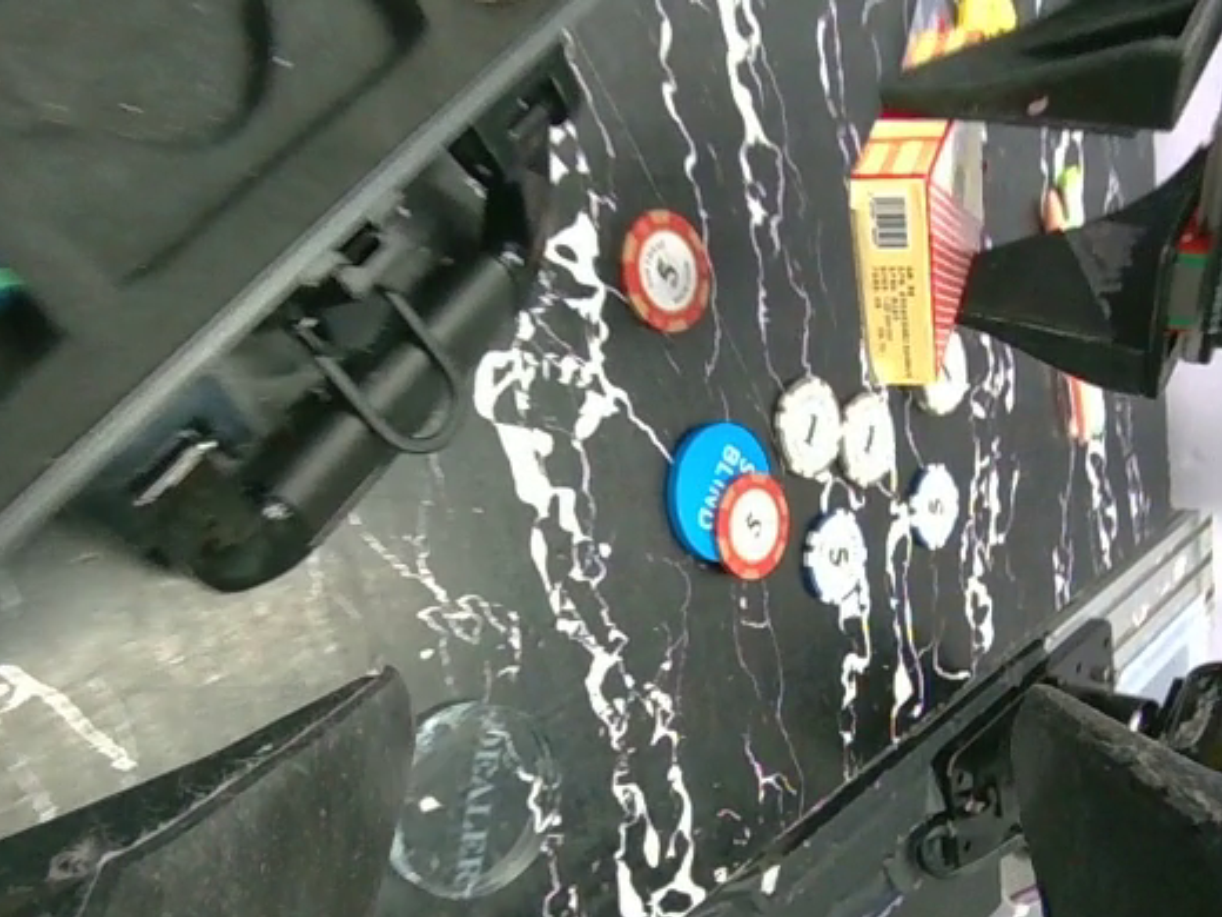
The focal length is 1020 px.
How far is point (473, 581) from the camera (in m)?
0.302
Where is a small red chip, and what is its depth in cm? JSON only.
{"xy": [666, 259], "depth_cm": 34.3}
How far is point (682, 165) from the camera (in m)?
0.348
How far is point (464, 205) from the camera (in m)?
0.271
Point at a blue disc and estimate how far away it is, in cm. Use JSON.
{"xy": [720, 452], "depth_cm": 36.7}
